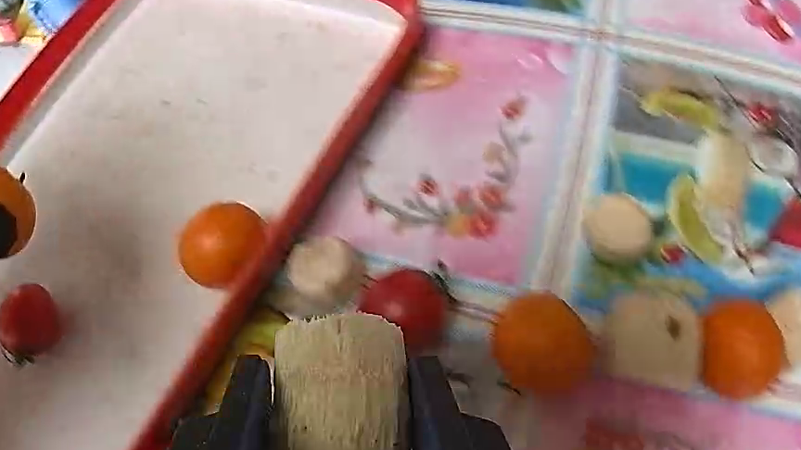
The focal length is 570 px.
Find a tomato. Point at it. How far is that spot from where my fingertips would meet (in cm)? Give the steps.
Where the fingertips would meet: at (338, 382), depth ≈ 12.9 cm
Tomato: at (406, 306), depth ≈ 19.2 cm
Ahead = object depth - fingertip depth = 19.2 - 12.9 = 6.3 cm
Right of the fingertips ≈ 2.4 cm
Down from the fingertips ≈ -0.9 cm
Straight-line distance = sqrt(ahead^2 + right^2 + down^2) = sqrt(6.3^2 + 2.4^2 + (-0.9)^2) = 6.8 cm
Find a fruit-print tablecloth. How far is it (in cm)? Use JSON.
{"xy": [735, 70], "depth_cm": 21.7}
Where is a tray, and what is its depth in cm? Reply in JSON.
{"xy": [171, 106], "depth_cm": 29.3}
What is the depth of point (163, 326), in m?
0.24
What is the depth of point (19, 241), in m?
0.18
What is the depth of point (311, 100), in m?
0.27
